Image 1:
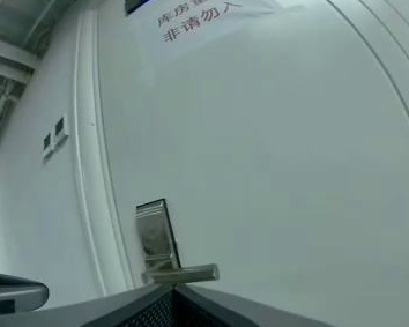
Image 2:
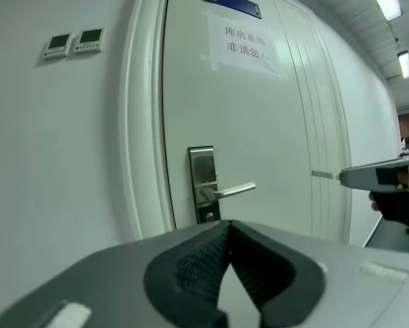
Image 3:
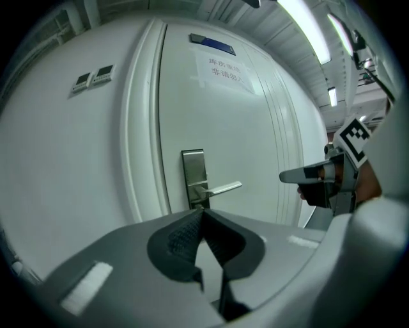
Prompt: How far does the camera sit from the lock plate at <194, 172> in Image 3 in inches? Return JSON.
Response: {"result_in": 11.3}

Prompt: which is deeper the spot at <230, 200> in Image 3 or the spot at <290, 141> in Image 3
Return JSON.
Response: {"result": "spot at <290, 141> in Image 3"}

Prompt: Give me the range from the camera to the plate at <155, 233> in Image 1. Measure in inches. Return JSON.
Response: {"result_in": 11.2}

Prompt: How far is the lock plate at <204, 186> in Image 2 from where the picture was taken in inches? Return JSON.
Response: {"result_in": 15.7}

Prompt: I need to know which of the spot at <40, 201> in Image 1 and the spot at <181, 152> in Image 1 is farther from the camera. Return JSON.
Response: {"result": "spot at <40, 201> in Image 1"}

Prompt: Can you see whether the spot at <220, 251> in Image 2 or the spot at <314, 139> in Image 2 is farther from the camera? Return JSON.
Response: {"result": "spot at <314, 139> in Image 2"}

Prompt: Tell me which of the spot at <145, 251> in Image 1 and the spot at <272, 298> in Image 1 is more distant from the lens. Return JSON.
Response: {"result": "spot at <145, 251> in Image 1"}

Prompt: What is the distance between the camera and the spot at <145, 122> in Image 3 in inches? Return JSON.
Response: {"result_in": 9.6}

